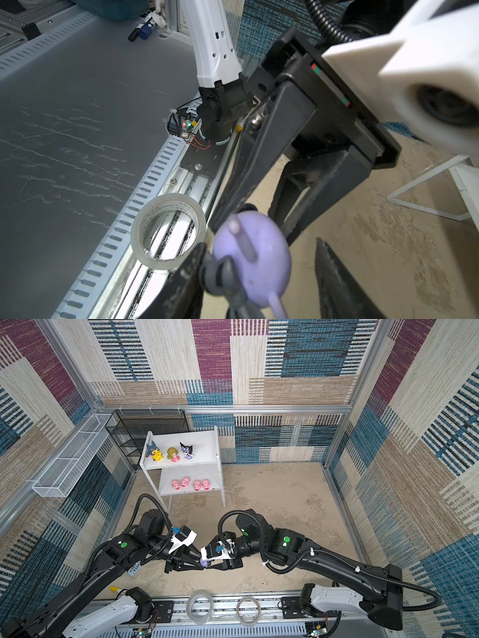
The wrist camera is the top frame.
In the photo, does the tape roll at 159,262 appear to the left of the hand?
Yes
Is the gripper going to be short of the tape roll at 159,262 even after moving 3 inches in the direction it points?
Yes
